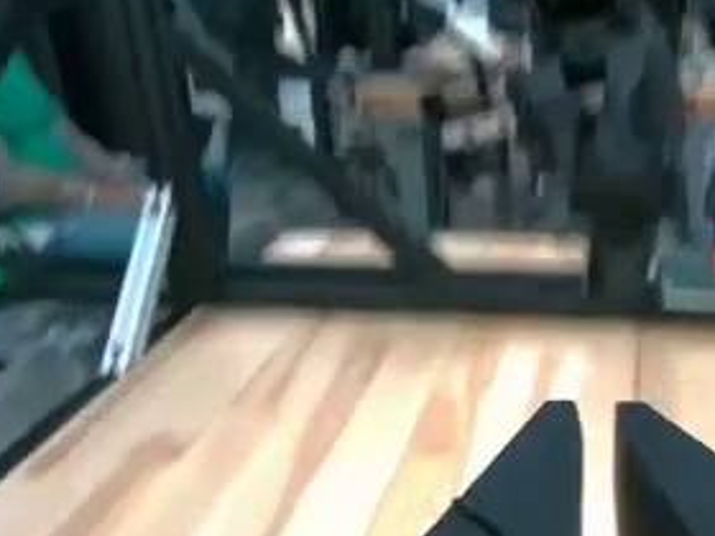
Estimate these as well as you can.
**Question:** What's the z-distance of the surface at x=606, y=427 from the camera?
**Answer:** About 51 centimeters from the camera.

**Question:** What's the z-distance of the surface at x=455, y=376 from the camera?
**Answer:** About 60 centimeters from the camera.

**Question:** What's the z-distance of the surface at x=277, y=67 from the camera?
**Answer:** About 193 centimeters from the camera.

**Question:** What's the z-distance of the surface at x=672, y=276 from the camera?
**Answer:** About 64 centimeters from the camera.

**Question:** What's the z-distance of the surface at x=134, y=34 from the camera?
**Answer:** About 67 centimeters from the camera.

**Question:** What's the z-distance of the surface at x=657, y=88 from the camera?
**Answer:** About 38 centimeters from the camera.

